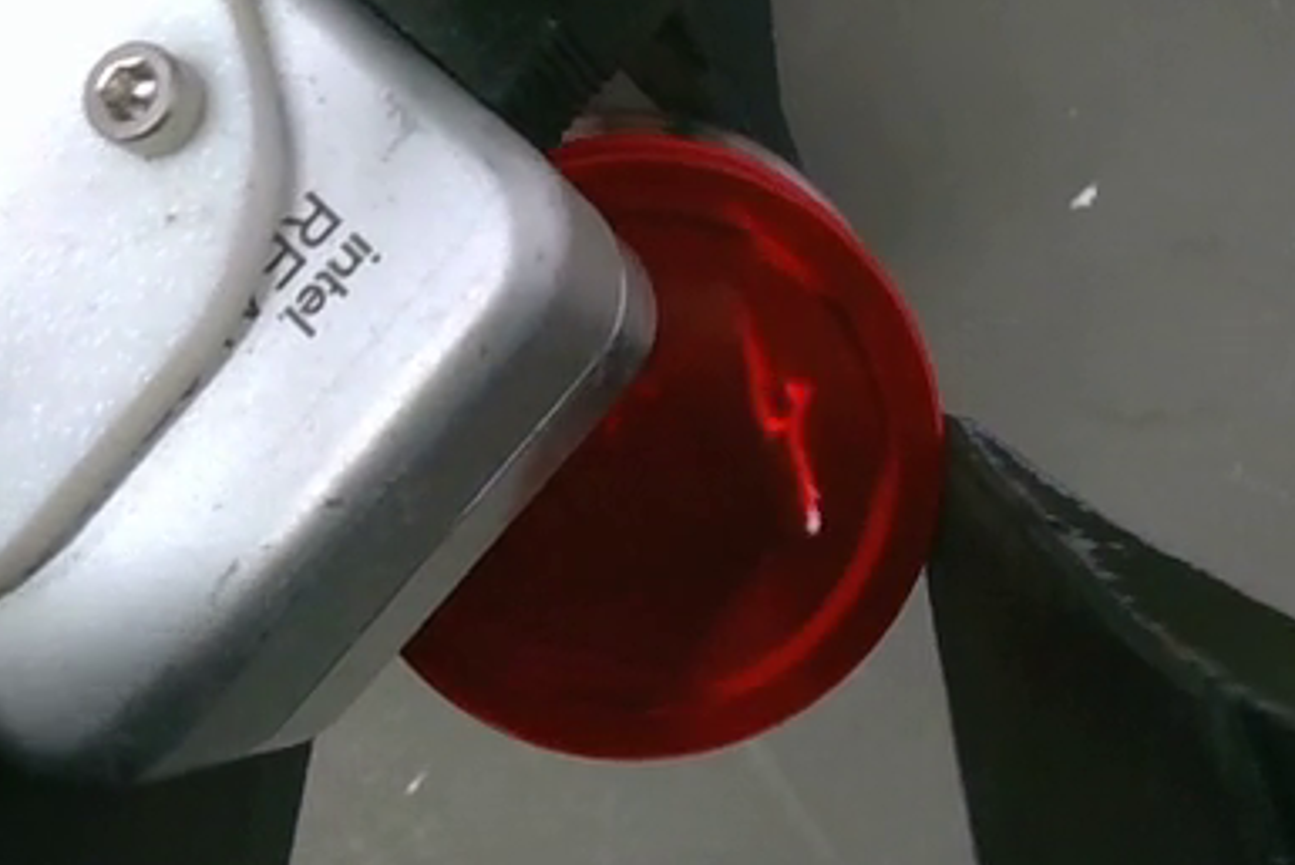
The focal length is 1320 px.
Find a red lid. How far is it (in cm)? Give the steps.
Position in the image: (724, 550)
Edges: (621, 758), (793, 184)
Size in the image = sqrt((793 - 621)^2 + (758 - 184)^2) = 599 px
True size: about 6.0 cm
Depth = focal length * true size / size in the image = 1320 * 6.0 / 599 = 13.2 cm
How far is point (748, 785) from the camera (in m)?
0.267
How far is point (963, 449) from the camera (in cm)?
13.0
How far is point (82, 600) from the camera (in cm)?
6.7
